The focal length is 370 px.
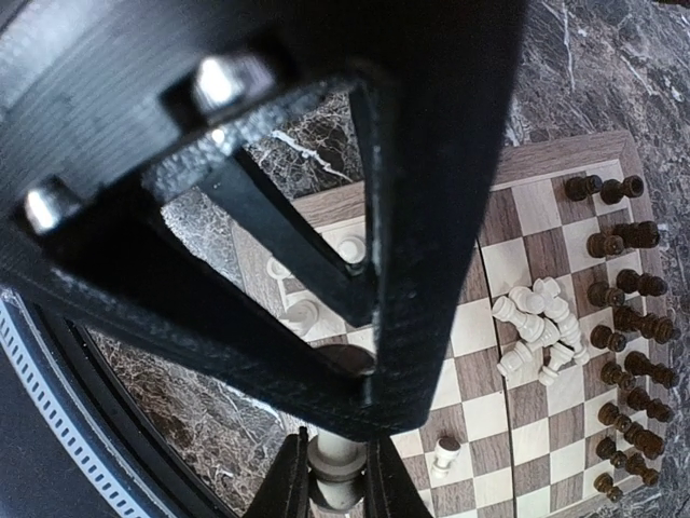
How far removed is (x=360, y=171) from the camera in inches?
9.35

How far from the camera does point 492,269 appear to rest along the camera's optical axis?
20.6cm

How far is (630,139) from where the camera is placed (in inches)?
7.65

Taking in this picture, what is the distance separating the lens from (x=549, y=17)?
0.219 m

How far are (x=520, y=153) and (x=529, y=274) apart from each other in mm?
75

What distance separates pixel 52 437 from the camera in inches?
10.56

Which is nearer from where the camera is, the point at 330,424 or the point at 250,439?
the point at 330,424

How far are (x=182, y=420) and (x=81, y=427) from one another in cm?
12.0

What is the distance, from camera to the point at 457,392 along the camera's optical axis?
0.210 m

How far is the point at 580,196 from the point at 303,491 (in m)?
0.219

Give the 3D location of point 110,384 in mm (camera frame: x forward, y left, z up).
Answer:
(261, 190, -105)

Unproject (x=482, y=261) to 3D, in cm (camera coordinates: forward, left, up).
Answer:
(20.7, -8.7, -0.1)

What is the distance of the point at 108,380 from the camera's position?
0.261 metres

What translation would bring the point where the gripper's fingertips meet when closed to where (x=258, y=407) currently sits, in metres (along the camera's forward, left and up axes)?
(0.155, 0.056, -0.054)

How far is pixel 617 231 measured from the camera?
0.194m

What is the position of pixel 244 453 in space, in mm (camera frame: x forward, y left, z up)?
(251, 70, -148)

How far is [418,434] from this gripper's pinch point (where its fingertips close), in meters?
0.144

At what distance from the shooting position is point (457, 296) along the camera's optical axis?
0.143 ft

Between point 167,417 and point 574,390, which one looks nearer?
point 574,390

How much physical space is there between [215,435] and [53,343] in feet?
0.579

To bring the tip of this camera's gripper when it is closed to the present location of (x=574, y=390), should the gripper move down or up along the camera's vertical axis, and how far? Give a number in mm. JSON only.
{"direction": "down", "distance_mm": 35}

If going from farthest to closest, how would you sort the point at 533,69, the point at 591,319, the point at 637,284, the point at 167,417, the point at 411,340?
the point at 167,417, the point at 533,69, the point at 591,319, the point at 637,284, the point at 411,340

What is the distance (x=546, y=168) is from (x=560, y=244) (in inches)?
1.89

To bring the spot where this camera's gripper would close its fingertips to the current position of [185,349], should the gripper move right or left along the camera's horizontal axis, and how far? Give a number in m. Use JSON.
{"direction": "left", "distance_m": 0.020}

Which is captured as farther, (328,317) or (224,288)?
(328,317)

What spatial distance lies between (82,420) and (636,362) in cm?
45.2

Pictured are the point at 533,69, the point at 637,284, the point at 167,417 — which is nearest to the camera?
the point at 637,284
